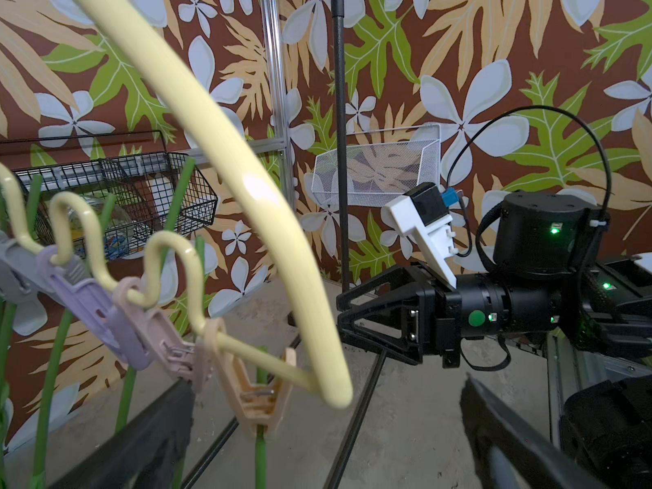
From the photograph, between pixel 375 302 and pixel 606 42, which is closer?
pixel 375 302

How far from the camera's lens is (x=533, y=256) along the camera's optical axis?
0.747 ft

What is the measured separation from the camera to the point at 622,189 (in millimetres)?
452

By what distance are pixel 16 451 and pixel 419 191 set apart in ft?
2.442

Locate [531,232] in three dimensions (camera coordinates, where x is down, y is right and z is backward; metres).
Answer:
(-0.010, 0.169, -0.223)

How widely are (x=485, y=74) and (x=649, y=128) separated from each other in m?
0.256

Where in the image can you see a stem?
(259,457)

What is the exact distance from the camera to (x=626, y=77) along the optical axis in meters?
0.406

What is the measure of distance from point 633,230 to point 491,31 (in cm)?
40.8

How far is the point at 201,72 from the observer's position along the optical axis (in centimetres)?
61.1

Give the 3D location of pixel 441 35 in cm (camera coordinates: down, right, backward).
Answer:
(-37.9, 22.5, -52.2)

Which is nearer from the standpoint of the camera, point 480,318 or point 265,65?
point 480,318

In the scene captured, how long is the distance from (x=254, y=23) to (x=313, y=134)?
290 millimetres

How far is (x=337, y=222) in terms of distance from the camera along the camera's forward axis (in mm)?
845

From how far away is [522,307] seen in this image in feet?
0.787

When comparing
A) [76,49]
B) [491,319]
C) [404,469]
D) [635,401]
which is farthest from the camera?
[76,49]

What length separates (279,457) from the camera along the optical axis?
0.424 m

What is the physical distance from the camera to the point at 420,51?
55.2 cm
